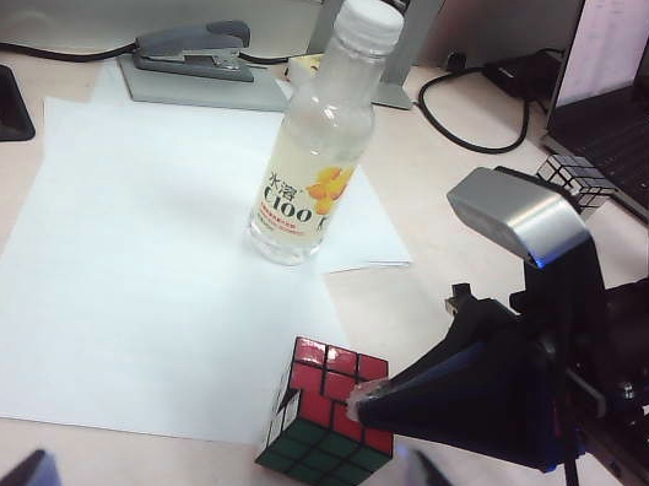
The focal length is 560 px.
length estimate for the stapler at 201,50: 11 cm.
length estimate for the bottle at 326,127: 20 cm.
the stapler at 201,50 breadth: 5 cm.
